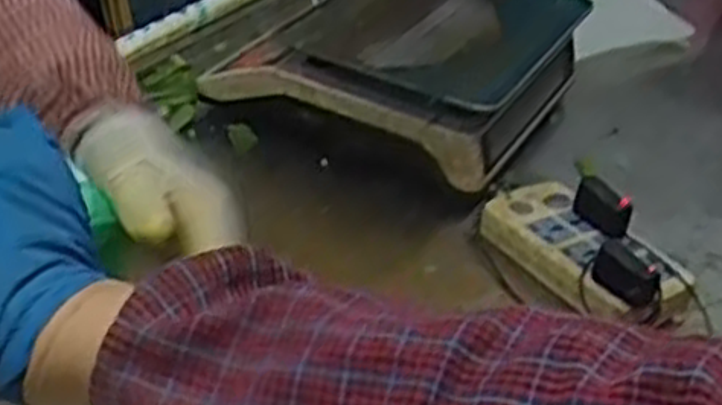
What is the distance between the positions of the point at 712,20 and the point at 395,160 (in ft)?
2.095

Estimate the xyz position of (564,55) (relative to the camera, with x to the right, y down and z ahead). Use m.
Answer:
(0.217, -0.157, 1.159)

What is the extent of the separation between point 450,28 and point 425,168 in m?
0.178

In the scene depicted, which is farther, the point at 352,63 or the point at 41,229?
the point at 352,63

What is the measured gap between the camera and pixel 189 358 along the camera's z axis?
336 millimetres

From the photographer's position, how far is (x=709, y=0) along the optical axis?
1.478m

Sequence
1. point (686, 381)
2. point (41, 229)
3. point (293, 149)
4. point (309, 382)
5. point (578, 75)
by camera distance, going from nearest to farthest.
point (686, 381) < point (309, 382) < point (41, 229) < point (293, 149) < point (578, 75)

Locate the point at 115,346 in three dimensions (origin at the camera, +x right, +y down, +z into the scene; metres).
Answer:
(-0.078, 0.046, 0.338)

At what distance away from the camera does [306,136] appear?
1036 millimetres

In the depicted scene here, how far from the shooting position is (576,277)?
89.7 centimetres

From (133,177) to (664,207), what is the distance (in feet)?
2.412

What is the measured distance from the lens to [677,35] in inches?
52.46

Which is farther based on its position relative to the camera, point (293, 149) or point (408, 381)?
point (293, 149)

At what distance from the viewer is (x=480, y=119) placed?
39.84 inches

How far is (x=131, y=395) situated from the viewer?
33.3 cm

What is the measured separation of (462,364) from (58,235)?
0.541 feet

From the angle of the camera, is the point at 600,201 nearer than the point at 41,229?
No

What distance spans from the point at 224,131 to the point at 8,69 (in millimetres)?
511

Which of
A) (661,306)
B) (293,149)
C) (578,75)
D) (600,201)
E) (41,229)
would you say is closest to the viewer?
(41,229)

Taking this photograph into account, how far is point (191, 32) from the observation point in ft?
3.944

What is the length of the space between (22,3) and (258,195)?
0.494m

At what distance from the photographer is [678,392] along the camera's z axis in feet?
0.917

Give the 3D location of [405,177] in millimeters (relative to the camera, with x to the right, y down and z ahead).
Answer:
(42, -24, 1024)
